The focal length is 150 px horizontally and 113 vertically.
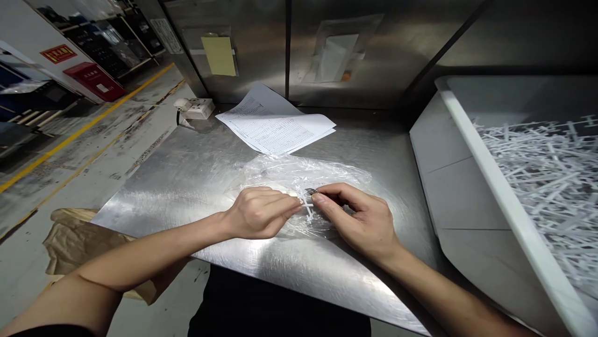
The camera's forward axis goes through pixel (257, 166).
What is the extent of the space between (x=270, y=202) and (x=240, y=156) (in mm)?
204

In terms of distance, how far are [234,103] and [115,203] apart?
49.1 centimetres

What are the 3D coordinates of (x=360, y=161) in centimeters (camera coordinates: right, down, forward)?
(22.7, -1.4, 31.9)

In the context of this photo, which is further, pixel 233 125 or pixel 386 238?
pixel 233 125

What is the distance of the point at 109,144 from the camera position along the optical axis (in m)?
1.714

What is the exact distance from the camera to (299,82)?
1.189ft

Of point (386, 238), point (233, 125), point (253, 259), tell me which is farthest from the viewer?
point (233, 125)

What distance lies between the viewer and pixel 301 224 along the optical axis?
0.260 metres

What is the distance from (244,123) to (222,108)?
0.454 feet

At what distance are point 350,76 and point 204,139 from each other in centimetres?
40.6

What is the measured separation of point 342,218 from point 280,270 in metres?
0.152

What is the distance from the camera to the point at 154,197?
0.332 meters

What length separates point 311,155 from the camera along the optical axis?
34.2 cm

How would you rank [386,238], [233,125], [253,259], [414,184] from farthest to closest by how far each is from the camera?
[233,125] > [414,184] > [253,259] > [386,238]

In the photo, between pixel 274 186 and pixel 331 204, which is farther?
pixel 274 186

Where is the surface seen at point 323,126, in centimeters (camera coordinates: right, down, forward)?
(17.4, -13.7, 37.9)

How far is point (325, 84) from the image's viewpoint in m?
0.358

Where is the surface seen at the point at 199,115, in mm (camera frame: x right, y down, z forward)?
(-180, -210, 453)

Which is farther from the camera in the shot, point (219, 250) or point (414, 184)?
point (414, 184)

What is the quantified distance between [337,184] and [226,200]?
0.699 feet

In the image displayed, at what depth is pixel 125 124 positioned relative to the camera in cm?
187.9

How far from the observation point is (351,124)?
14.96 inches

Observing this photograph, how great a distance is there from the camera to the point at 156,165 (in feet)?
1.281
